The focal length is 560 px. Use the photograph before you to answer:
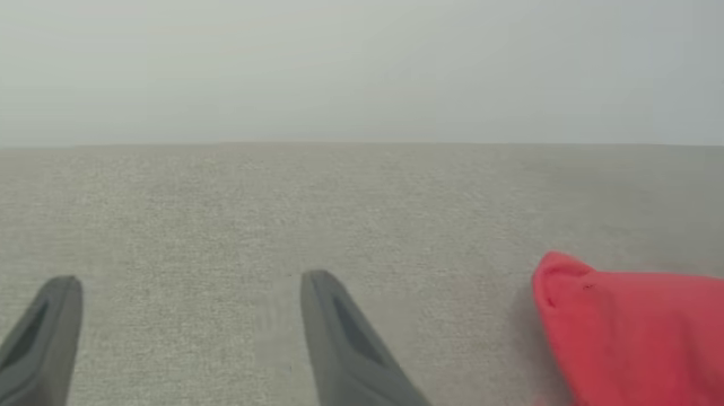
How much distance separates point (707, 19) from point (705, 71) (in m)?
0.07

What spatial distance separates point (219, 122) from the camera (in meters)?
0.64

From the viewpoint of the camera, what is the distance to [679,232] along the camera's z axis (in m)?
0.45

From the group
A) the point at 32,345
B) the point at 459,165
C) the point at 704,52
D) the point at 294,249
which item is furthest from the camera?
the point at 704,52

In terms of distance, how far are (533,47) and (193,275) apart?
0.55 metres

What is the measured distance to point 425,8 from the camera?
2.134 feet

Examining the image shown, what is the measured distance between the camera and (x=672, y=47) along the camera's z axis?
0.78 metres

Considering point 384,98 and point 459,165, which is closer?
point 459,165

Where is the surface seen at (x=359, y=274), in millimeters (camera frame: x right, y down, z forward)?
(-2, 42, 333)

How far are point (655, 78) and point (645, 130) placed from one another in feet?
0.23

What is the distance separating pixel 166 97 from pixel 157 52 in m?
0.05

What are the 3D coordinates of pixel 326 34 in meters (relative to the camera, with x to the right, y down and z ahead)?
(-0.040, -0.184, 0.630)

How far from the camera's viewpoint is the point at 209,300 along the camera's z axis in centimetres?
29.0

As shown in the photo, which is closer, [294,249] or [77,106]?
[294,249]

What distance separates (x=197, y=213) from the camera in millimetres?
361

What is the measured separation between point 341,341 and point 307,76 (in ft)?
1.93

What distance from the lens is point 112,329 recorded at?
0.844 feet

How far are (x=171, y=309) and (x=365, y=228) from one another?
5.72 inches

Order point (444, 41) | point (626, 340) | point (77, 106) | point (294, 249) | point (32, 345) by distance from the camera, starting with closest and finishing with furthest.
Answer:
point (32, 345) → point (626, 340) → point (294, 249) → point (77, 106) → point (444, 41)

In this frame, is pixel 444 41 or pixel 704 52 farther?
pixel 704 52

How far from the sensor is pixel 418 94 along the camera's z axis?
704 millimetres

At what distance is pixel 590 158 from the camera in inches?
21.47

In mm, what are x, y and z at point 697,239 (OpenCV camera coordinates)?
(224, 27, 441)
